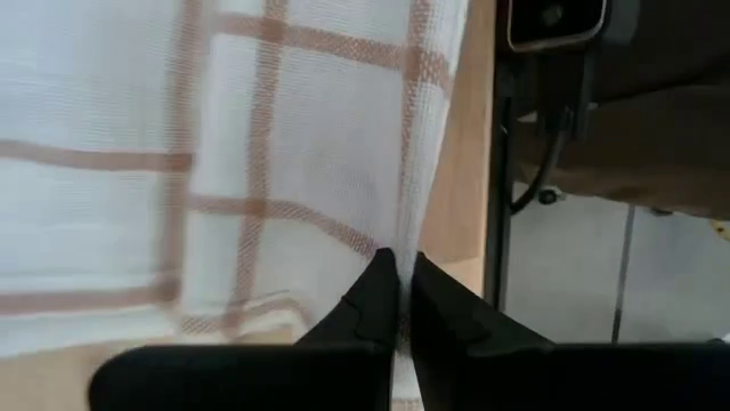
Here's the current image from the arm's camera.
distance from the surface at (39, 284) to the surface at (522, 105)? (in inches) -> Best guess: 8.3 in.
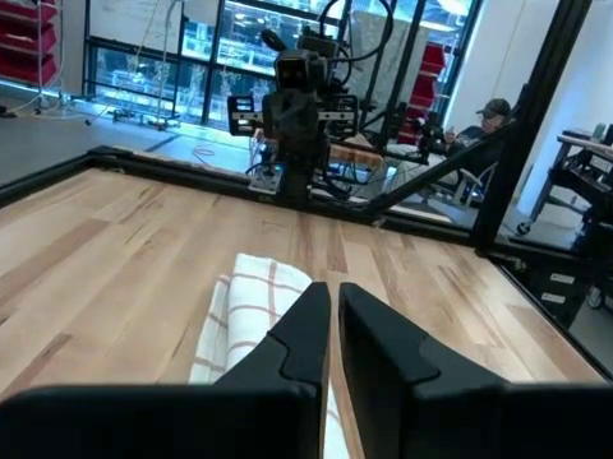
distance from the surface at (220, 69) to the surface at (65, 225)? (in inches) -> Best guess: 150.9 in.
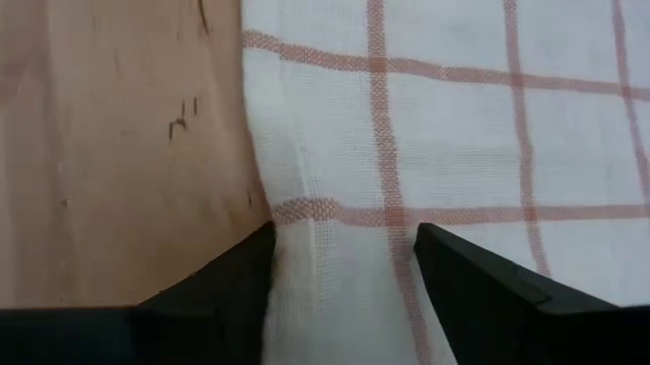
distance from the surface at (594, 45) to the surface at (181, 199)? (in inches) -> Best guess: 7.6 in.
